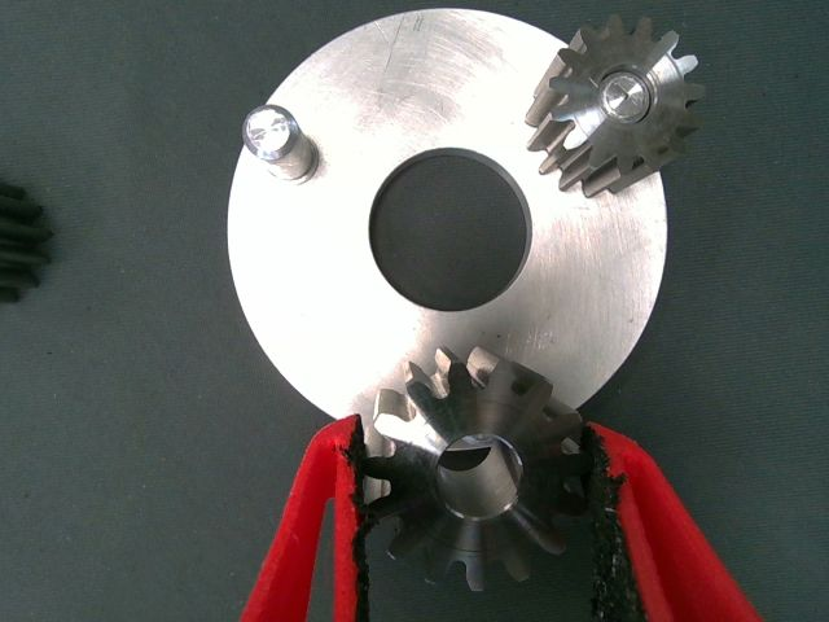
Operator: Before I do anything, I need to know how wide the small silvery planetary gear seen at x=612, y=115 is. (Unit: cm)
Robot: 4.0
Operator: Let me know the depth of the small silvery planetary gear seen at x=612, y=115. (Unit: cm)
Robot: 12.8
